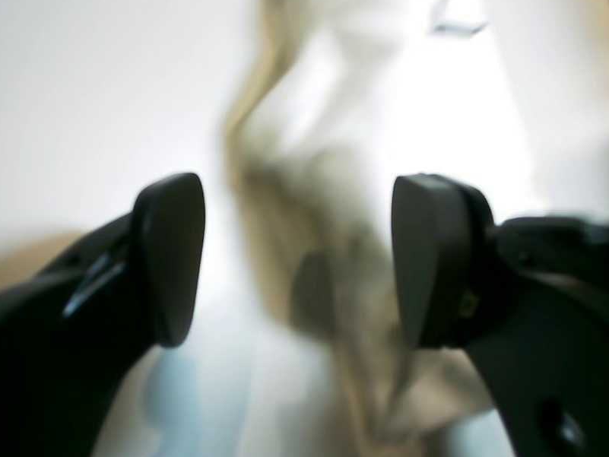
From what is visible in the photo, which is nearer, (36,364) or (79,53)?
(36,364)

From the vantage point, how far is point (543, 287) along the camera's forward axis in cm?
6.8

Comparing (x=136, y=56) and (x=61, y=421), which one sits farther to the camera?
(x=136, y=56)

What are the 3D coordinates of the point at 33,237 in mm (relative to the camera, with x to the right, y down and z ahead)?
(-80, 3, 122)

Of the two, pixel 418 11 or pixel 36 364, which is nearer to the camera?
pixel 36 364

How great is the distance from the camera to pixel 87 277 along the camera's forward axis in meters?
0.072

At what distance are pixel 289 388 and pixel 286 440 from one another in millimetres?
19

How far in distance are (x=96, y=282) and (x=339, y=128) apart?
0.103 m

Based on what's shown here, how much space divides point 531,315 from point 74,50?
15.5 centimetres

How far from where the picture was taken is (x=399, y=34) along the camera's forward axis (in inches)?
6.53

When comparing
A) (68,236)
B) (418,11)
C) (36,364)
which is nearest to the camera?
(36,364)

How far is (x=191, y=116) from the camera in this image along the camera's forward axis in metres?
0.162

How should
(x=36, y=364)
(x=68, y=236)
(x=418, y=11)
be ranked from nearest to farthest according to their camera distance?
(x=36, y=364)
(x=68, y=236)
(x=418, y=11)

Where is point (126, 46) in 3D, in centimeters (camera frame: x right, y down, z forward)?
(-6.5, -6.7, 15.0)

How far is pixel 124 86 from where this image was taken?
5.79 inches

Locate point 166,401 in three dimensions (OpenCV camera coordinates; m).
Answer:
(-0.045, 0.056, 0.136)

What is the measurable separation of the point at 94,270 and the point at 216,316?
8.2cm

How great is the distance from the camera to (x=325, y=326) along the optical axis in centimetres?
18.1

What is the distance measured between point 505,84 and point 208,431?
1.236ft

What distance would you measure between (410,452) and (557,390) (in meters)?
0.152

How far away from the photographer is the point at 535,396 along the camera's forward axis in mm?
71

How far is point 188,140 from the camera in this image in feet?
0.522

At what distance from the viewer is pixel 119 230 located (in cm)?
8.5
